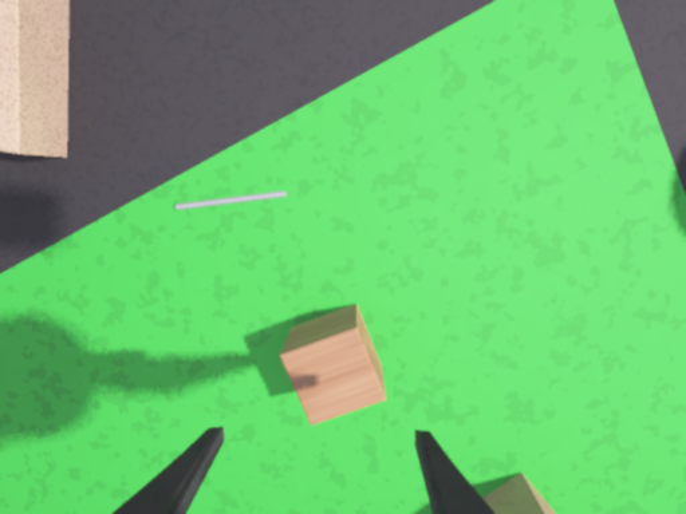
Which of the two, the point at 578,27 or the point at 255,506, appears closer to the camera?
the point at 578,27

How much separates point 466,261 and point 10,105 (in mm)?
227

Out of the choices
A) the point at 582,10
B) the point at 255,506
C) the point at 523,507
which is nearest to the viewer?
the point at 582,10

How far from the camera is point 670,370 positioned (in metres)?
0.233

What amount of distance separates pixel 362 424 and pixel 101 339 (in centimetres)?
15.8

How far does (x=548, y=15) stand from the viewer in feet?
0.662

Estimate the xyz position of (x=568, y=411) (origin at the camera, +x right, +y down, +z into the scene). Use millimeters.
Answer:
(129, 88, 240)

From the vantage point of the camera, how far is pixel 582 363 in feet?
0.768

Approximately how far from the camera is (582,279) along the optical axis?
0.225m

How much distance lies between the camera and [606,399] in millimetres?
238

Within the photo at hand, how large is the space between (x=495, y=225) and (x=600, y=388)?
113mm

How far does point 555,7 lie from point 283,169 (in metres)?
0.153

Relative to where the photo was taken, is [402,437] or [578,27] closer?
[578,27]

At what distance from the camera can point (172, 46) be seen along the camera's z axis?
0.688 ft

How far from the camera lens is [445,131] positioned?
0.213 metres

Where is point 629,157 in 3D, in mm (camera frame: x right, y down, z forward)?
(145, -51, 213)

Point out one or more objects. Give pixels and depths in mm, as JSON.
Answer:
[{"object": "cube", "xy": [332, 366], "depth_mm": 197}]

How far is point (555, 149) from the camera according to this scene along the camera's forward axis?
0.213m
